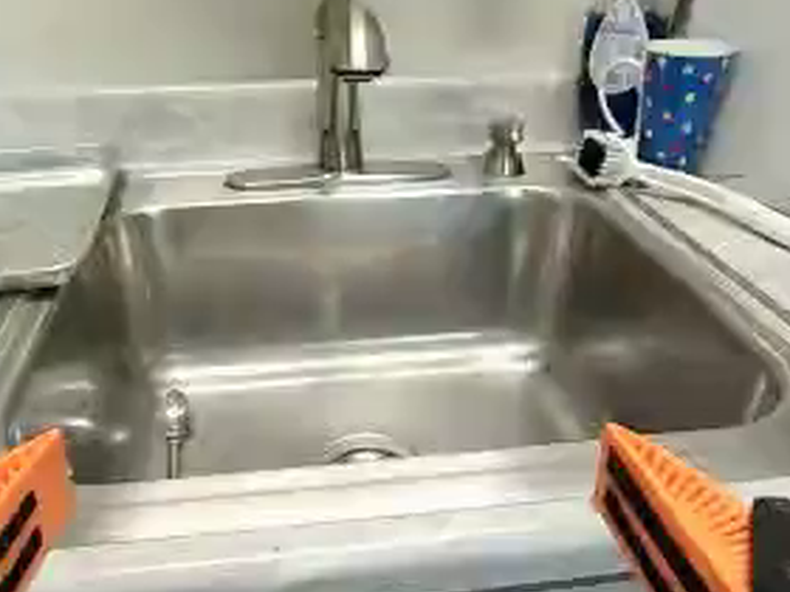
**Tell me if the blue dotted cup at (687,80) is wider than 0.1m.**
no

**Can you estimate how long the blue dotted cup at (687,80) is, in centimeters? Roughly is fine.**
~13cm

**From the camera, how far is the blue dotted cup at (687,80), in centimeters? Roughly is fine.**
~69cm

